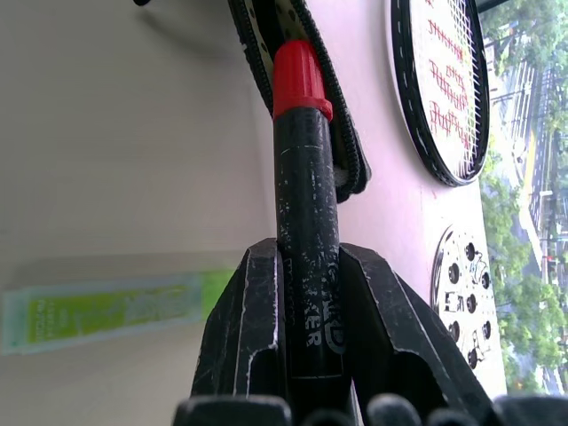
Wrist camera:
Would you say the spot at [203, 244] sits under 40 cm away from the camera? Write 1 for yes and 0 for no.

1

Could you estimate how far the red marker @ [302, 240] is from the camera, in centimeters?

The camera is 8.7 cm from the red marker @ [302, 240].

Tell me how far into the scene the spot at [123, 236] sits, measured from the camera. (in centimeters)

15.6 cm or so.

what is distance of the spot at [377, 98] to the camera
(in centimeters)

Somewhere near 32.0 cm.

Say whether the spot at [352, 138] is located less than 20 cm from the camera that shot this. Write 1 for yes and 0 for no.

1

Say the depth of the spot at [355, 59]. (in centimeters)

Somewhere near 30.1 cm.

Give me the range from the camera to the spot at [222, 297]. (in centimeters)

That's 7.0 cm.

